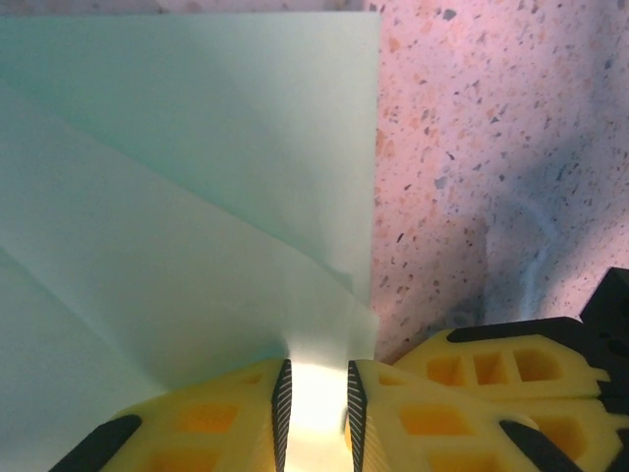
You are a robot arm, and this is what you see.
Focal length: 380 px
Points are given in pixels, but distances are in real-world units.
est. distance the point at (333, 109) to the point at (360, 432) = 6.7 cm
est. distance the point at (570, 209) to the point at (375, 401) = 12.6 cm
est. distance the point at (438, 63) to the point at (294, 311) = 6.6 cm
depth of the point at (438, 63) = 8.6 cm
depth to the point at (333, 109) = 7.7 cm
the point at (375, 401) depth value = 6.8 cm
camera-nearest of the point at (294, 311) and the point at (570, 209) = the point at (294, 311)
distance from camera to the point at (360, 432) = 8.1 cm
